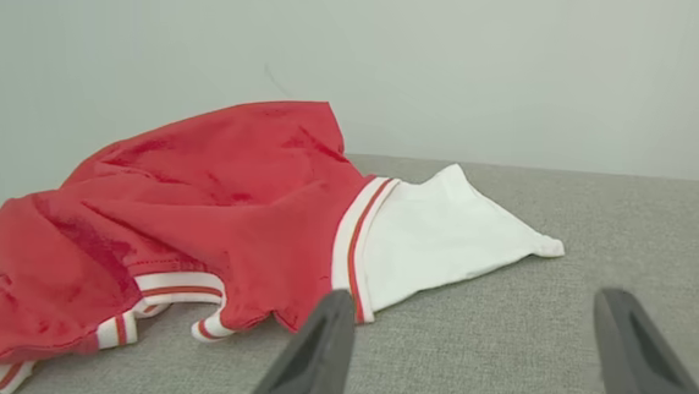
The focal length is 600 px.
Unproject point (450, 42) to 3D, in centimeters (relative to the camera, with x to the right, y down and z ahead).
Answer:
(10.5, -15.6, 62.4)

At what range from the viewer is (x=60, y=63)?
0.777 m

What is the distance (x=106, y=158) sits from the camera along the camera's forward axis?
446mm

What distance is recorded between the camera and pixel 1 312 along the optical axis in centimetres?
29.5

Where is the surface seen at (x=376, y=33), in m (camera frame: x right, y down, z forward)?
(0.032, -0.165, 0.646)

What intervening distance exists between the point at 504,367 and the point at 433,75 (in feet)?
1.450

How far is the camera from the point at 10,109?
32.47 inches

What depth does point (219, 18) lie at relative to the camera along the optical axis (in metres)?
0.695

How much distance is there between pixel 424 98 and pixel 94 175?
1.148 ft

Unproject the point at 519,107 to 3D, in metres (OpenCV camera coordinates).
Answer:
(0.179, -0.095, 0.623)

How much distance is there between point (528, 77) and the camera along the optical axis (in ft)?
2.003

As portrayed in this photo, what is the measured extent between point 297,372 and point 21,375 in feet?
0.825

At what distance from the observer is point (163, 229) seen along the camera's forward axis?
0.316 metres

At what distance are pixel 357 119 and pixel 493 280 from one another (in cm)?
40.6

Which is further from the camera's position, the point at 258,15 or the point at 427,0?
the point at 258,15

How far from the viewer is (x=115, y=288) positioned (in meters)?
0.320

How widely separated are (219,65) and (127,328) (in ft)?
1.522

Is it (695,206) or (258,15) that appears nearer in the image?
(695,206)

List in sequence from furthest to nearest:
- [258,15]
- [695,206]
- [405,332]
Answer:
[258,15] → [695,206] → [405,332]

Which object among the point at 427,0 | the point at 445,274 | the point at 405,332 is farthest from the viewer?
the point at 427,0

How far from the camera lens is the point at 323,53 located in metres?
0.673

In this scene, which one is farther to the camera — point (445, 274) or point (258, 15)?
point (258, 15)

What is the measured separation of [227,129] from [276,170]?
0.227 feet
